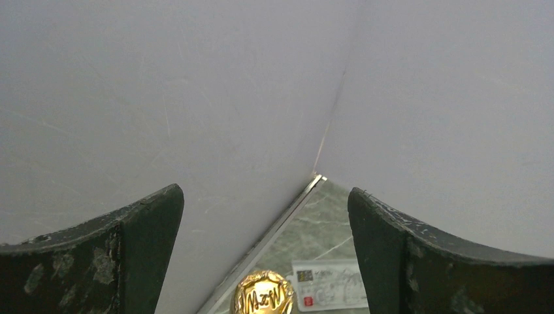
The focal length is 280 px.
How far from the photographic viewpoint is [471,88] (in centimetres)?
41.8

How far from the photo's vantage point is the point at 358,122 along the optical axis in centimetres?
55.0

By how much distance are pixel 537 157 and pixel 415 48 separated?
23.9 cm

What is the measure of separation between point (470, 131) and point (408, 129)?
0.09m

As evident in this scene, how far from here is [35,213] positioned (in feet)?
0.48

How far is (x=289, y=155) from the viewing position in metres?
0.46

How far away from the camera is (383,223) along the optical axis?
0.329 feet

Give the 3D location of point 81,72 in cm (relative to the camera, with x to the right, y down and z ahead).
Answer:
(-9.4, -4.2, 13.5)

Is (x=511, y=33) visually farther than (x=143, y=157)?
Yes

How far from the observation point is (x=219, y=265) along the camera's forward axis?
0.42m

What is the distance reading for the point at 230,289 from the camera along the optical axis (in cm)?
44.6

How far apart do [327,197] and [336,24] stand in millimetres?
346

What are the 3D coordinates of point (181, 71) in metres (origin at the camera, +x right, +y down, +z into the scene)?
(-0.063, -0.058, 0.188)

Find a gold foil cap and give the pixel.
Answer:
[264, 296]

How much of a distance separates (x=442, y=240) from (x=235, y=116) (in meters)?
0.22

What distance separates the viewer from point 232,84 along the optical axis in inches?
9.56

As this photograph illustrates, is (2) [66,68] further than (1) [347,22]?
No

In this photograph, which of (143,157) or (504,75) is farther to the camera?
(504,75)
